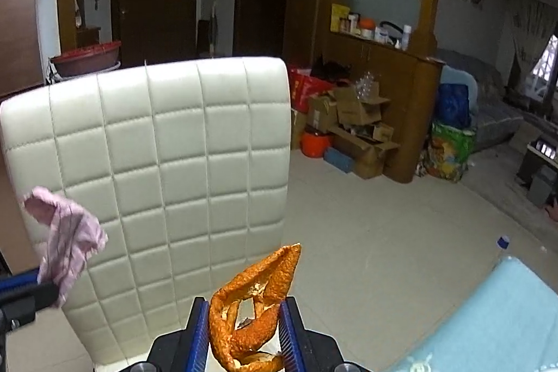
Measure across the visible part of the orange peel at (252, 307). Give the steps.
Physical size: about 2.5 cm
Edges: (210, 301), (278, 311)
Size in the image = sqrt((278 - 210)^2 + (311 - 301)^2) = 69 px
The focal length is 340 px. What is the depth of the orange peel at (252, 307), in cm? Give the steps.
Distance = focal length * physical size / size in the image = 340 * 2.5 / 69 = 12.3 cm
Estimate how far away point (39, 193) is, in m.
0.163
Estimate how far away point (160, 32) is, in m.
3.360
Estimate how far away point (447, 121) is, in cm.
208.8
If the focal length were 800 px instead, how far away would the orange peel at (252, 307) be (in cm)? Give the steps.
Distance = focal length * physical size / size in the image = 800 * 2.5 / 69 = 29.0 cm
